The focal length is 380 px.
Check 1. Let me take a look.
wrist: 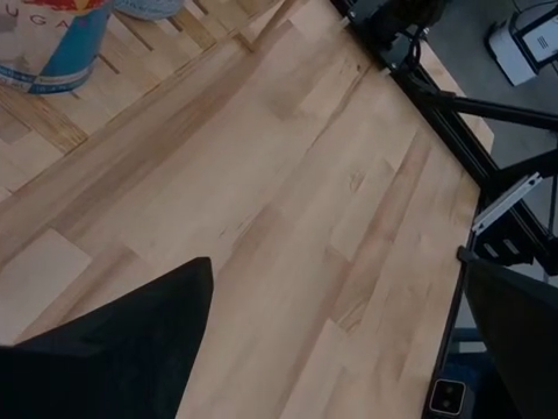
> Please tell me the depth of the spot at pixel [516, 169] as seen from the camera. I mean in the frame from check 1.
67.0 cm
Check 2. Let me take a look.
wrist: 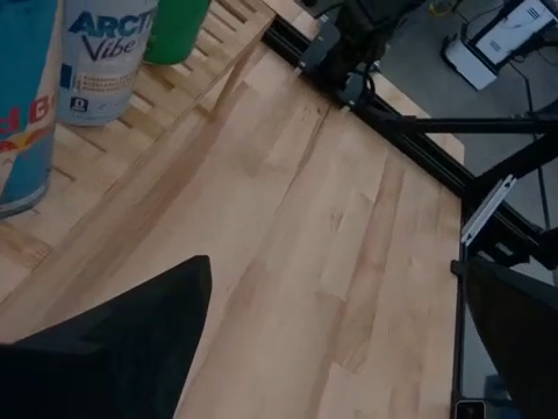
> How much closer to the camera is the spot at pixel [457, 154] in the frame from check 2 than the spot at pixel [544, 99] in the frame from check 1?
290.4 cm
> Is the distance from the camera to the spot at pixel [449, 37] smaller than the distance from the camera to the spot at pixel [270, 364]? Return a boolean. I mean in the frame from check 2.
false
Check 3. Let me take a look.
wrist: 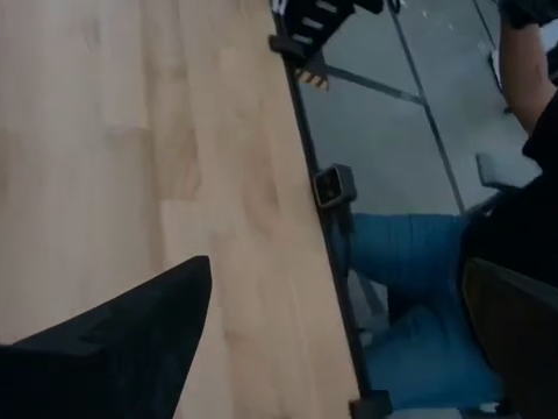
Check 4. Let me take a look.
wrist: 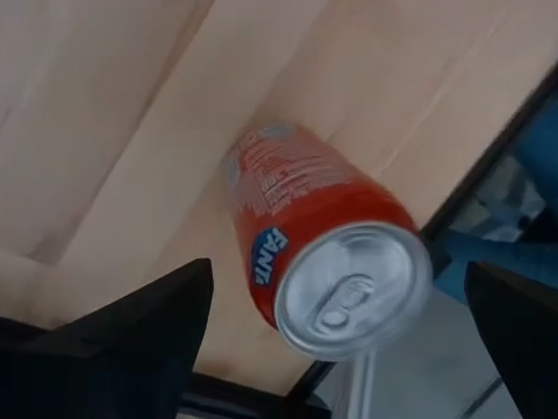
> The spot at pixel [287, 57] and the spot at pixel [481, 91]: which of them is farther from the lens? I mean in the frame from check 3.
the spot at pixel [481, 91]
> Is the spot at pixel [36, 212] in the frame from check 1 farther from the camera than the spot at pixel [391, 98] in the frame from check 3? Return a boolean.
false
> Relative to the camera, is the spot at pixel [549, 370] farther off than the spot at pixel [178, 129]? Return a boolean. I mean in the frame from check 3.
false
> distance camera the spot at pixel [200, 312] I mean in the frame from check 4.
9.7 cm
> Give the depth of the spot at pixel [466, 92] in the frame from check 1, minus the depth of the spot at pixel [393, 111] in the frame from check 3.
39.0 cm
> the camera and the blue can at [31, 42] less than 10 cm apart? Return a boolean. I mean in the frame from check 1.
false
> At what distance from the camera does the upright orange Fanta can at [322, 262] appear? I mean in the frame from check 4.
11.9 cm
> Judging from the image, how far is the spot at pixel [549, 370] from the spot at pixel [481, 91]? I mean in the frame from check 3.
391.3 cm
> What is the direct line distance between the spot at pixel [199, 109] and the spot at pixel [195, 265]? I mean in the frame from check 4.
13.4 cm
